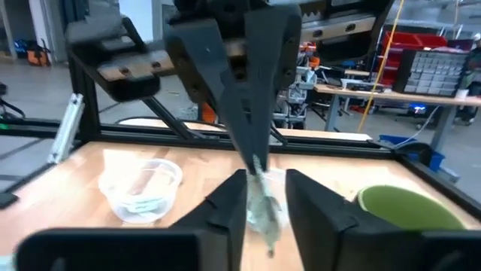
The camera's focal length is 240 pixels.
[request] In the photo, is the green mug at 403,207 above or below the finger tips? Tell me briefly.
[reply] In the photo, the green mug at 403,207 is below the finger tips.
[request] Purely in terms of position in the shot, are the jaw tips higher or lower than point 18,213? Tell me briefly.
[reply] The jaw tips are higher in the shot.
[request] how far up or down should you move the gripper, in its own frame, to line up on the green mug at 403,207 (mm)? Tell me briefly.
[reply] You'd move 97 millimeters down.
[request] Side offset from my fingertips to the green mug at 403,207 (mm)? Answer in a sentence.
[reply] Measured sideways from the fingers, the position of the green mug at 403,207 is 153 millimeters right.
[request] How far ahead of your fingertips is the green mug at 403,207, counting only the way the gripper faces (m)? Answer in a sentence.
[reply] Depth-wise, along the approach, the green mug at 403,207 lies in front of the fingers by 0.109 meters.
